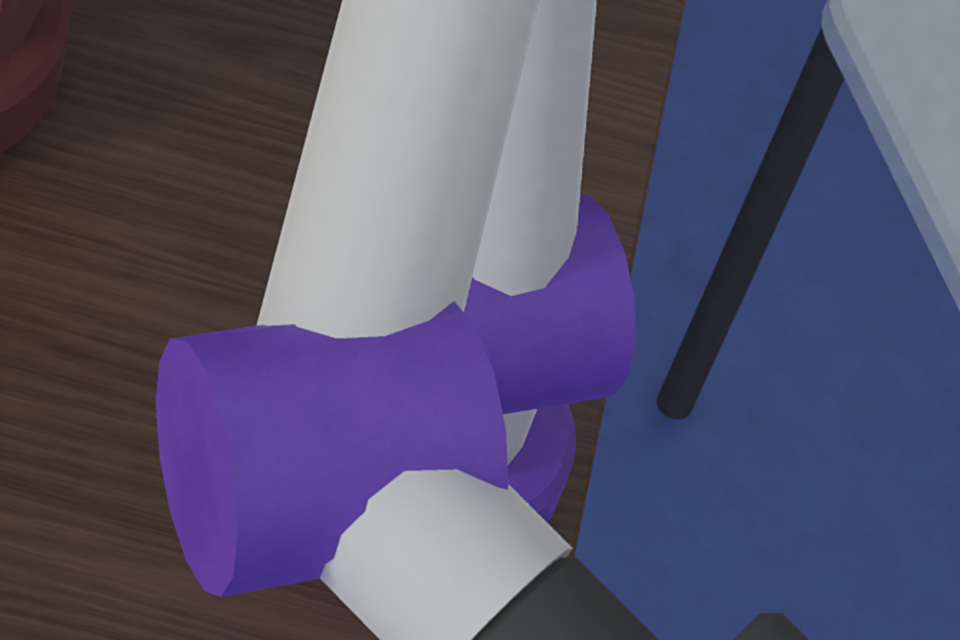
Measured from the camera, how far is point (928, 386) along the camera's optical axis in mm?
2476

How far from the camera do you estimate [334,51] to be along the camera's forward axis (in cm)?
94.3

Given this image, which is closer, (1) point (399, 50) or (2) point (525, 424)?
(1) point (399, 50)

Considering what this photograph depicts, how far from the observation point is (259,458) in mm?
869

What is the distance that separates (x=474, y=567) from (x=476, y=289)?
0.745ft

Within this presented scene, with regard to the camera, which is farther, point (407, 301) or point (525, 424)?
point (525, 424)

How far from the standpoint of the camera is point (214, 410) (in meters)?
0.874

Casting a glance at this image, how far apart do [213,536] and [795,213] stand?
169.7 centimetres

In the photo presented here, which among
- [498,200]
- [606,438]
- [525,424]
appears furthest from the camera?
[606,438]

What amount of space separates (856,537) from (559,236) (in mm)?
1317

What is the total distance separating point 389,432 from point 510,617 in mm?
61

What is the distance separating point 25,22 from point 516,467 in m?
0.256

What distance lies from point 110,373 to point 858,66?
0.919m

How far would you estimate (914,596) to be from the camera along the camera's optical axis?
2.355m

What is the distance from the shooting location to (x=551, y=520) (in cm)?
121.0

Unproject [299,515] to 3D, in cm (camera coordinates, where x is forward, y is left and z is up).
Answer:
(87.6, 4.9, -5.4)

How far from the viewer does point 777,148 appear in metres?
2.161

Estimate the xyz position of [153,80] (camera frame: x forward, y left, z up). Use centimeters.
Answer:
(129.7, 13.2, 9.7)

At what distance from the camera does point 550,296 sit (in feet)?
3.614

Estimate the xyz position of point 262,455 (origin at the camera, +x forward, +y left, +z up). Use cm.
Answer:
(87.0, 5.9, -3.7)

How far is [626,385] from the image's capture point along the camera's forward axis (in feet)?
7.922

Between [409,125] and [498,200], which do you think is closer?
[409,125]

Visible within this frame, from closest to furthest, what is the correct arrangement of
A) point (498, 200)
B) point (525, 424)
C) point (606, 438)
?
point (498, 200)
point (525, 424)
point (606, 438)
